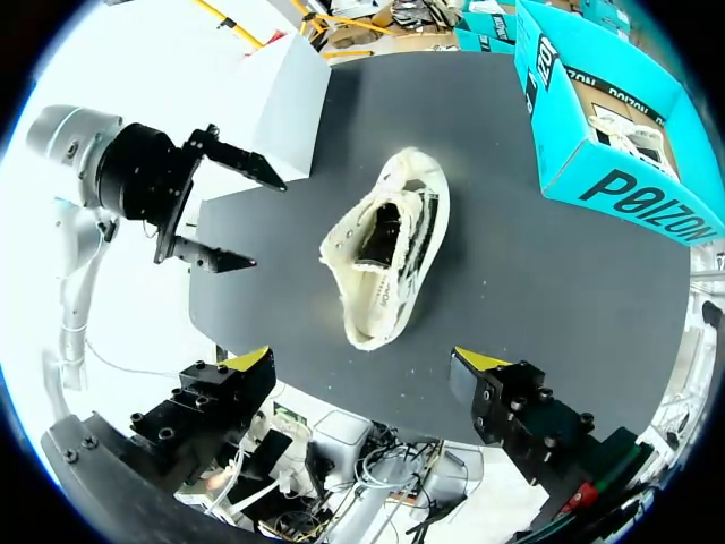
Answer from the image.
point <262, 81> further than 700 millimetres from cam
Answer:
No.
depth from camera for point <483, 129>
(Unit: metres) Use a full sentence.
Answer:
Along the camera's viewing axis, point <483, 129> is 0.279 metres out.
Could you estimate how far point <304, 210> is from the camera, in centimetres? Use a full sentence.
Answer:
Point <304, 210> is at a depth of 39.4 centimetres.
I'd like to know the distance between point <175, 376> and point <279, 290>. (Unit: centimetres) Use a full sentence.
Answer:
Point <175, 376> and point <279, 290> are 157.9 centimetres apart.
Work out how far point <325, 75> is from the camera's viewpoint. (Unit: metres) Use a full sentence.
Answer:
Point <325, 75> appears at a camera distance of 0.382 metres.
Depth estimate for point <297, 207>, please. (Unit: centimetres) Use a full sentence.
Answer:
The range from the camera to point <297, 207> is 40.1 centimetres.
